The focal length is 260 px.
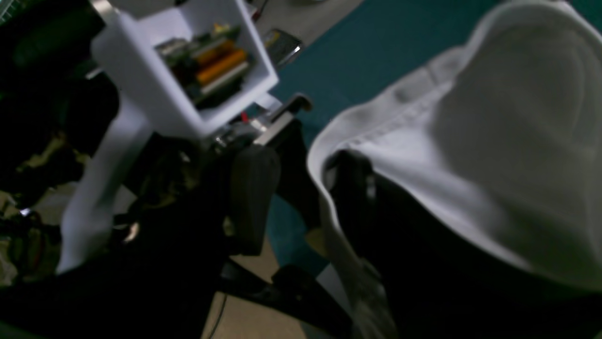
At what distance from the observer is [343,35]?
1.217 feet

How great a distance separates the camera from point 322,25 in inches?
16.02

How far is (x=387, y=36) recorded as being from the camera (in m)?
0.329

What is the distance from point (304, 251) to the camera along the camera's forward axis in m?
0.246

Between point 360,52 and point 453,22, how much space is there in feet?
0.349

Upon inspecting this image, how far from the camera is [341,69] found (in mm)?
340

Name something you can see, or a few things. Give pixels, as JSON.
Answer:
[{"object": "ribbed collar", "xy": [404, 108]}]

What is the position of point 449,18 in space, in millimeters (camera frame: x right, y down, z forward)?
(170, -174, 294)

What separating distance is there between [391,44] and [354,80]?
0.210ft

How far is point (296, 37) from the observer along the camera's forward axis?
16.81 inches

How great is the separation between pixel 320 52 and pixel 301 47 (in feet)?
0.150

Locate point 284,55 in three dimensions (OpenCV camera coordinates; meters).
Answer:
(-0.027, -0.186, 0.420)

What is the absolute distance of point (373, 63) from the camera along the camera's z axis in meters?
0.319

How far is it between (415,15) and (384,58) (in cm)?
7.2

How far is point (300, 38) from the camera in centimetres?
41.9
